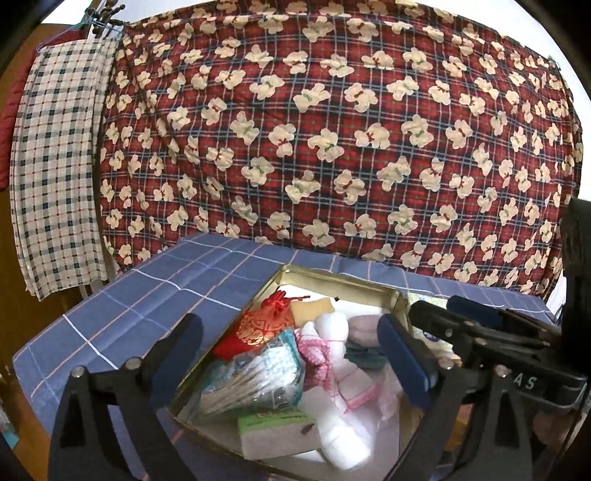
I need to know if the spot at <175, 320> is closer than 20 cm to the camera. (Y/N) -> N
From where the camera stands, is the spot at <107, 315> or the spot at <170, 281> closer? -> the spot at <107, 315>
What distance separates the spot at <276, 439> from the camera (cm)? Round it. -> around 10 cm
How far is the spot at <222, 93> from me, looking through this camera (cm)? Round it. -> around 43 cm
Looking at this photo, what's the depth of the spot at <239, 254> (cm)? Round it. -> around 51 cm
